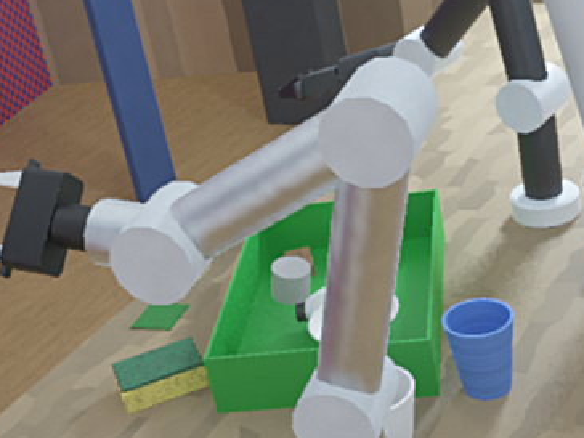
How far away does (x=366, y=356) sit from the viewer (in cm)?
102.8

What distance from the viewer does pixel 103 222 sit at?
3.400 feet

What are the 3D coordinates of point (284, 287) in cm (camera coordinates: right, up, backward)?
(-0.9, -8.6, -147.3)

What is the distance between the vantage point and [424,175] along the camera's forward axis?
185.7 cm

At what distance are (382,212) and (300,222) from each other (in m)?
0.733

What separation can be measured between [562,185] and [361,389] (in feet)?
2.285

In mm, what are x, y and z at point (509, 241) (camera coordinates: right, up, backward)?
(298, -31, -1617)

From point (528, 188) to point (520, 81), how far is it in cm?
16.2

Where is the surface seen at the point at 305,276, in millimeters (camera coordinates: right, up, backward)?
(17, -72, -1473)

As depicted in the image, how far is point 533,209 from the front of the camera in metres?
1.619

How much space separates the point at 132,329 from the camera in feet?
5.247

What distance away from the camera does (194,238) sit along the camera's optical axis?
3.276 feet

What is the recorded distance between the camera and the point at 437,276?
1.471 meters

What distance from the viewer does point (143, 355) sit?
4.800 feet

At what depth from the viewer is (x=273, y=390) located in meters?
1.360
